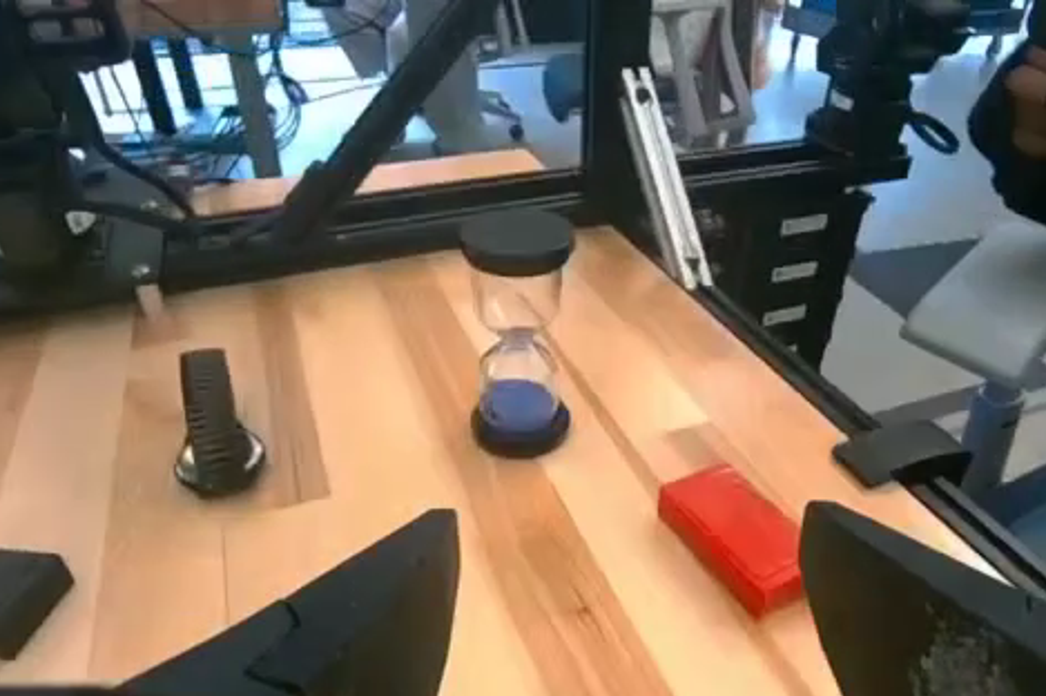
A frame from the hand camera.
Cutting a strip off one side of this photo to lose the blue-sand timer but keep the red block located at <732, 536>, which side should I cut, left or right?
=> Left
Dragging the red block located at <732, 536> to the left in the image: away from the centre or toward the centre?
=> Toward the centre
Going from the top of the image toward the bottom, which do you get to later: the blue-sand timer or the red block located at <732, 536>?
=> The red block
